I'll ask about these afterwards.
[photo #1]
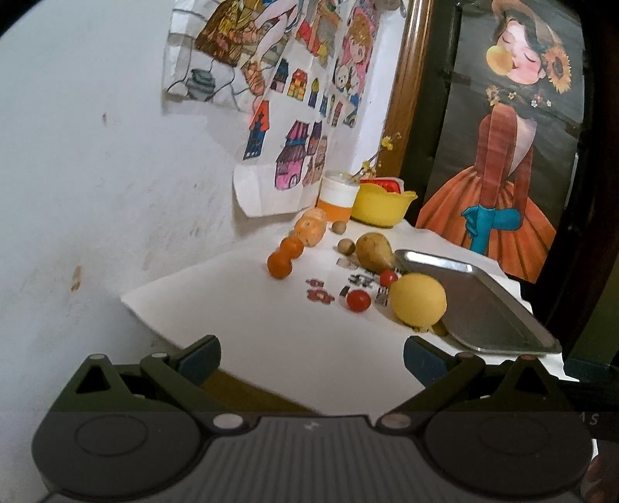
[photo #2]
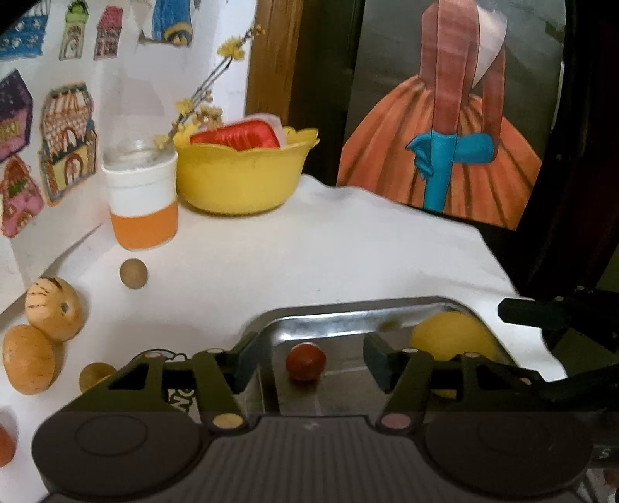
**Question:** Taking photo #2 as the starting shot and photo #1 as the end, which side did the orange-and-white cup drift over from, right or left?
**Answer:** Left

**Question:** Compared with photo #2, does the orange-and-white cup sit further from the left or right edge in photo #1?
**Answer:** Left

